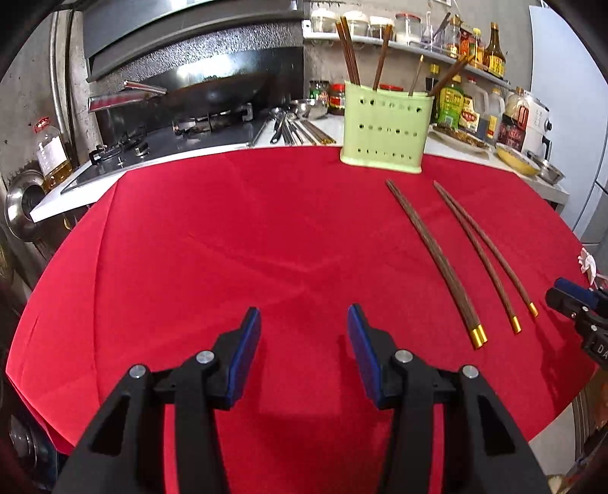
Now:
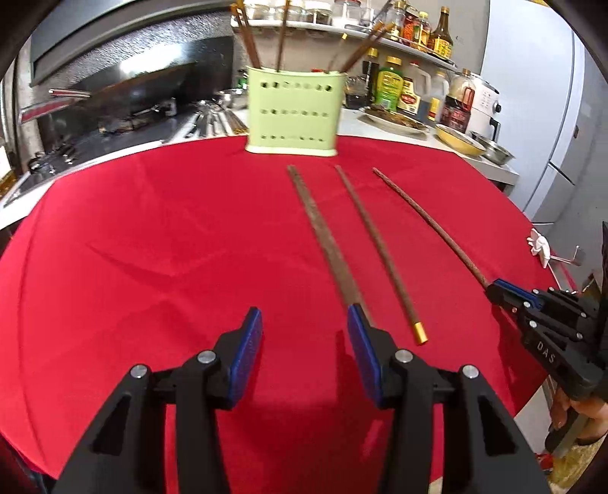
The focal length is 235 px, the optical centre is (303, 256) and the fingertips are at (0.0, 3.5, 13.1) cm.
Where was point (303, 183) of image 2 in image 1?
[404, 197]
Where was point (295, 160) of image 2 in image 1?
[387, 174]
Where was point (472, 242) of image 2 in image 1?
[532, 257]
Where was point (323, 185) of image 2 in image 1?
[420, 200]
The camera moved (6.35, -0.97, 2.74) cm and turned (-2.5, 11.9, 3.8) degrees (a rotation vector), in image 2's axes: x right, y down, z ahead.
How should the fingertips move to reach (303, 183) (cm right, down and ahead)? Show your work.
In image 1: (404, 197)
Lens distortion: too large to triangulate
Depth ≈ 26.3 cm
Right of the camera ≈ 0.0 cm
Down from the camera ≈ -8.5 cm
Offset = (right, down, depth) − fingertips = (0.0, -8.5, 26.3) − (0.0, 3.5, 13.1) = (0.0, -12.0, 13.2) cm
Is that point where the fingertips would close? no
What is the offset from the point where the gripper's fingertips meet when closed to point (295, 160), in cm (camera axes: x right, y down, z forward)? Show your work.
In image 1: (387, 174)
Lens distortion: too large to triangulate
Depth ≈ 31.3 cm
Right of the camera ≈ -1.2 cm
Down from the camera ≈ -13.6 cm
Offset = (right, down, depth) − fingertips = (-1.2, -13.6, 31.3) − (0.0, 3.5, 13.1) = (-1.2, -17.1, 18.2) cm
Is that point where the fingertips would close? no
